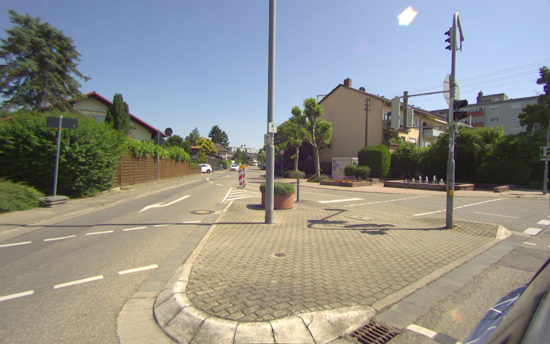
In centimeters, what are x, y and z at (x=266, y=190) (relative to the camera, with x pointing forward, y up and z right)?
(986, -72, -16)

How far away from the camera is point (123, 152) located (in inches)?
570

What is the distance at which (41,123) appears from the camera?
10624 millimetres

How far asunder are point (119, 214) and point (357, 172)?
1019 inches

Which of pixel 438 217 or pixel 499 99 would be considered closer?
pixel 438 217

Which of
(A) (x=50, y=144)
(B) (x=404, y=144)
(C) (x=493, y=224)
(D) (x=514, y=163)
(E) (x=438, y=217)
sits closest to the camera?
(C) (x=493, y=224)

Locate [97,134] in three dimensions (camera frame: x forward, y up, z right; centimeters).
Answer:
(1227, 143, -750)

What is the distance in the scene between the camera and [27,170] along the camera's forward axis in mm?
10691

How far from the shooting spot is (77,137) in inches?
434

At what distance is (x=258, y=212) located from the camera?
930cm

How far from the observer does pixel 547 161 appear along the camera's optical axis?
23119 mm

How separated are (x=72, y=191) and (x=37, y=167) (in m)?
1.52

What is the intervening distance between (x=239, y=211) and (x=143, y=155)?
37.2 ft

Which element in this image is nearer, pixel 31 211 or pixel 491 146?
pixel 31 211

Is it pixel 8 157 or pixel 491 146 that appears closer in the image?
pixel 8 157

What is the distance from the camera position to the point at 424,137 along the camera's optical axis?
43152 mm

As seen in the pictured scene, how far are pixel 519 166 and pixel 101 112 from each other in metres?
36.6

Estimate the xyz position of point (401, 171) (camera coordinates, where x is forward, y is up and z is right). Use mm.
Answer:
(31353, -319, 14361)

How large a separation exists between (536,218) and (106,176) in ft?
53.1

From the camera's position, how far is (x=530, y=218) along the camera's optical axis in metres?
8.85

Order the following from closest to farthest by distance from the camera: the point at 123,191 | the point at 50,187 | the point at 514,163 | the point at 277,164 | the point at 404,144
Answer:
the point at 50,187 < the point at 123,191 < the point at 514,163 < the point at 404,144 < the point at 277,164

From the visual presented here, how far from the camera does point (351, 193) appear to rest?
56.0ft

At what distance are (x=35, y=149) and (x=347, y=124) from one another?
1330 inches
